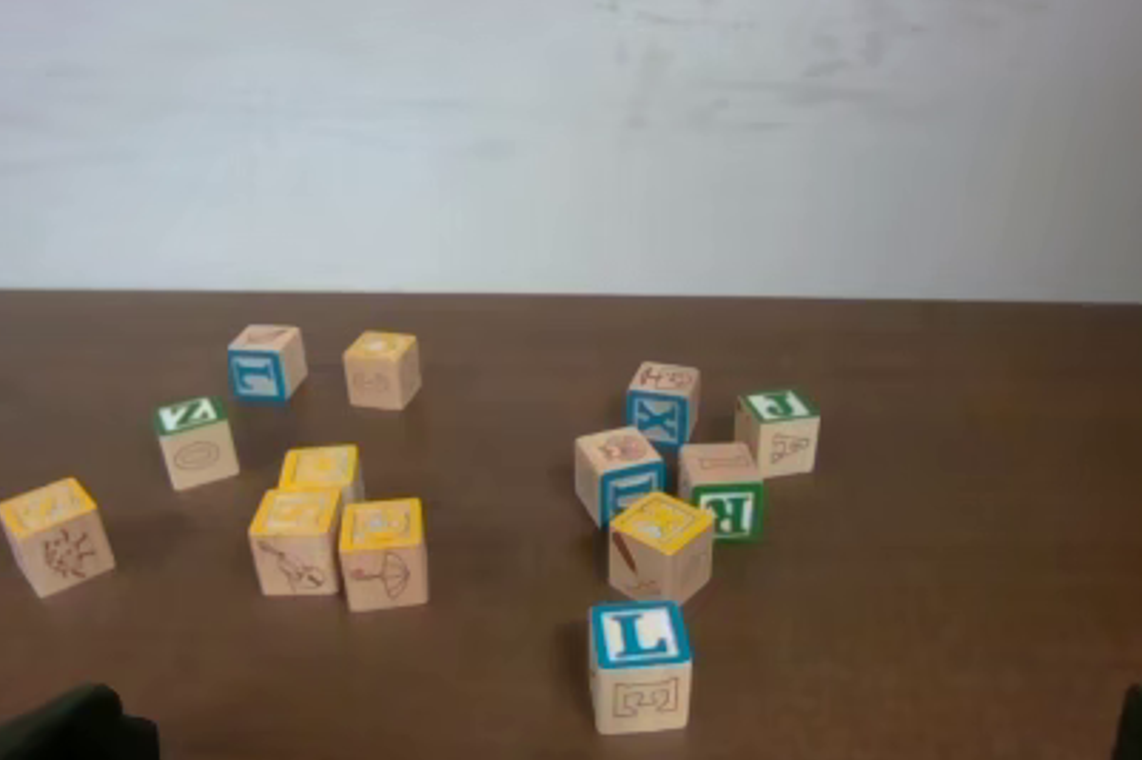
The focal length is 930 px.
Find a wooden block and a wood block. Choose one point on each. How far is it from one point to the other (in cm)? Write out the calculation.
Wooden block: pixel (52, 519), depth ~ 36.3 cm
Wood block: pixel (659, 562), depth ~ 34.7 cm
Offset across the image ~ 23.8 cm
Depth offset = 36.3 - 34.7 = 1.6 cm
Straight-line distance = sqrt(offset across the image**2 + depth offset**2) = sqrt(23.8**2 + 1.6**2) = 23.9 cm
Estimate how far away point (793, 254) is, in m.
0.613
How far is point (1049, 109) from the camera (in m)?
0.559
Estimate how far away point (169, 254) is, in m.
0.630
